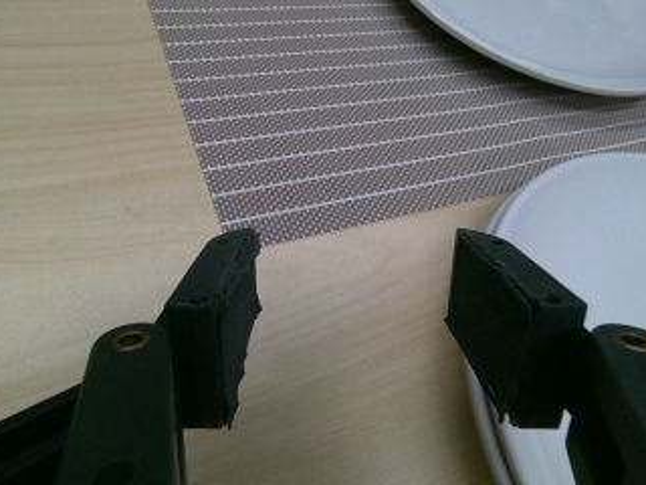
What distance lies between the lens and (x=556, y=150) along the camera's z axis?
218 mm

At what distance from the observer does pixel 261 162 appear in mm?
175

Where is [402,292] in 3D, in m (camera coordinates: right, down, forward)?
(0.029, 0.018, 0.157)

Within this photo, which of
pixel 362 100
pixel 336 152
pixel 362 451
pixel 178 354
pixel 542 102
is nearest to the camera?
pixel 178 354

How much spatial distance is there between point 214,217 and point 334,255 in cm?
4.5

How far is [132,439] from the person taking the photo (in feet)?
0.17

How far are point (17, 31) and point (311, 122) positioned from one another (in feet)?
0.44

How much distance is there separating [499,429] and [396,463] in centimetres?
3.1

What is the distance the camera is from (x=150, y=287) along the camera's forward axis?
13.9 centimetres

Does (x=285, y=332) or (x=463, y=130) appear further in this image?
(x=463, y=130)

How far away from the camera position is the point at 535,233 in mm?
159

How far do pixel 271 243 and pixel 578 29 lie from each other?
26.3cm

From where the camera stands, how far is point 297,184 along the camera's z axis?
0.17m

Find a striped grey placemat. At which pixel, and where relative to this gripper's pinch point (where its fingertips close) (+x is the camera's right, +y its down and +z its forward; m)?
[346,130], offset (0.001, -0.056, 0.082)

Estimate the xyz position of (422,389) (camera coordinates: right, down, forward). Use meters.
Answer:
(0.032, 0.047, 0.140)

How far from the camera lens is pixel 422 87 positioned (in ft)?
0.73

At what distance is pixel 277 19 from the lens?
0.23m

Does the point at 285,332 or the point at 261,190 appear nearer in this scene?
the point at 285,332
